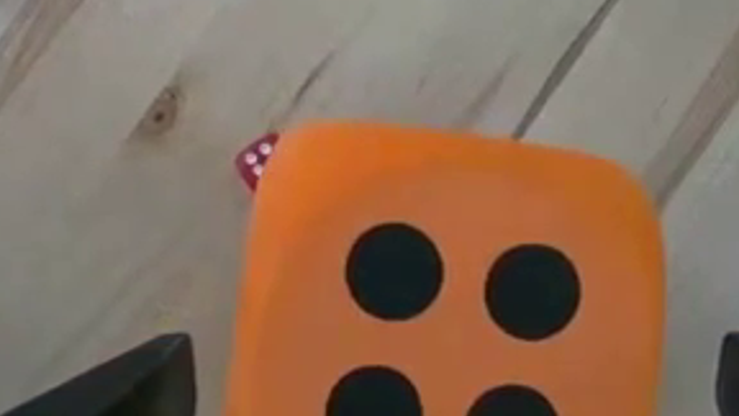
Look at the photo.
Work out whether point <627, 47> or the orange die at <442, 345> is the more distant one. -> point <627, 47>
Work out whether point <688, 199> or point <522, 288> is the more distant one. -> point <688, 199>
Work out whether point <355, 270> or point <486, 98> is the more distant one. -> point <486, 98>
